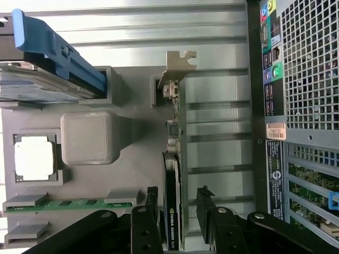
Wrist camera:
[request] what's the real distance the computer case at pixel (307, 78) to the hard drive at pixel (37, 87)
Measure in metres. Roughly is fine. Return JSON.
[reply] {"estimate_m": 0.21}
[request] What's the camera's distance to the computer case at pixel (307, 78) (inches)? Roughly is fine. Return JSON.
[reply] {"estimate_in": 7}
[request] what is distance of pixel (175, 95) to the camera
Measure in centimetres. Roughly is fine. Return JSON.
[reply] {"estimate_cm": 17}
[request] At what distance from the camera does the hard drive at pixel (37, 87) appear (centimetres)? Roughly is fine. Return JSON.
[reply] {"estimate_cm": 15}
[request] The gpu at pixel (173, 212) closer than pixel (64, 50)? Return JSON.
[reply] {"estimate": false}
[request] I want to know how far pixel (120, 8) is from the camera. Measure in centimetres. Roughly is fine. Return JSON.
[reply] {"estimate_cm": 25}
